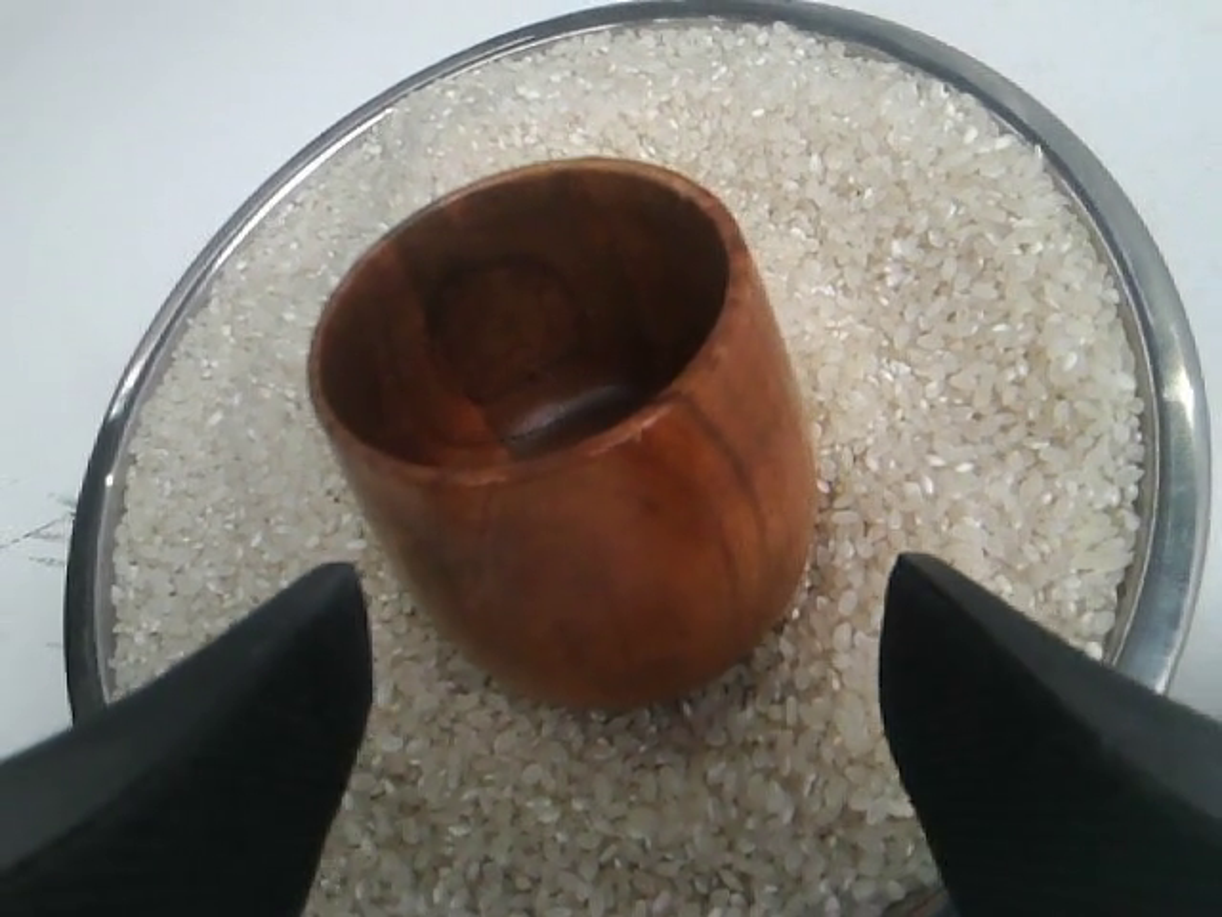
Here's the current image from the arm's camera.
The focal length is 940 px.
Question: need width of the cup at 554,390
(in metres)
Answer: 0.065

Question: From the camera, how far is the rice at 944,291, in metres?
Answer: 0.185

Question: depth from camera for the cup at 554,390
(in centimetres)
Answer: 18.6

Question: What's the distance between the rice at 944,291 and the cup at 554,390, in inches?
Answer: 3.1

